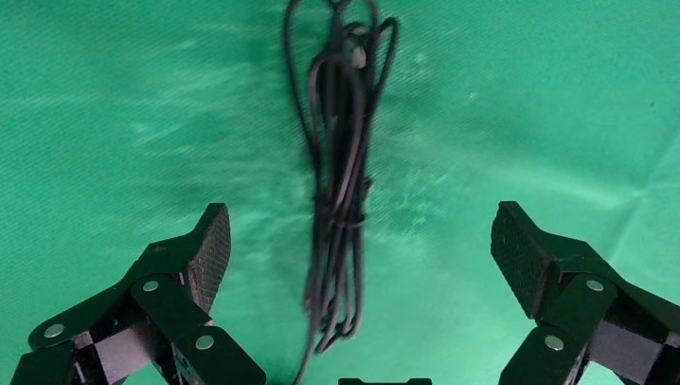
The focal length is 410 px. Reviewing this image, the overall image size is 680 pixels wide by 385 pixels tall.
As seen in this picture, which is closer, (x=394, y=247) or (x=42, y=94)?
(x=42, y=94)

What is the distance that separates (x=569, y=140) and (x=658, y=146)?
0.053m

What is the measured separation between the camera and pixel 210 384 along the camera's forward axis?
0.071m

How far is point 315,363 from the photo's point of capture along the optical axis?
8.21 inches

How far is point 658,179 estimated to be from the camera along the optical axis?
213mm

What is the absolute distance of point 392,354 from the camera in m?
0.219

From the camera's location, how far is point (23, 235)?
154 millimetres

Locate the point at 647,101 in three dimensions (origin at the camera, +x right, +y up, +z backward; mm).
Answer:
(145, 43, -194)

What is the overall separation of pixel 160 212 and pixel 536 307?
13.8cm

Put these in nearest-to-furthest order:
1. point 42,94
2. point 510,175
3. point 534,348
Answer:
1. point 534,348
2. point 42,94
3. point 510,175

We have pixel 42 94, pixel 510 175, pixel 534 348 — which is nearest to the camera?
pixel 534 348

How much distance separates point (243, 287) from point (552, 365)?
13.7 centimetres

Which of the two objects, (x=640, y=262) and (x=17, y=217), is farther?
(x=640, y=262)

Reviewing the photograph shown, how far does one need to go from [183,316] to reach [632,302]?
4.03 inches

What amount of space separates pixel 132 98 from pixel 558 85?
174mm

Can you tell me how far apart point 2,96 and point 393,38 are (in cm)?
13.6

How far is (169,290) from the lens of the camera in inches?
3.78

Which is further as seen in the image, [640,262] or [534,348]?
[640,262]

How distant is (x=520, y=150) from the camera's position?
19.0cm

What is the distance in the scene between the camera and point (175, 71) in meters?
0.146

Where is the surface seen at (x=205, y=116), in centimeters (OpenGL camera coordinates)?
(-5.0, 2.8, -15.4)

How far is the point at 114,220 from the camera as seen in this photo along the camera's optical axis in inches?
6.29

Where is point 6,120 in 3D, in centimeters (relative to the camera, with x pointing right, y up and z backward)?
(-11.4, 2.4, -13.9)
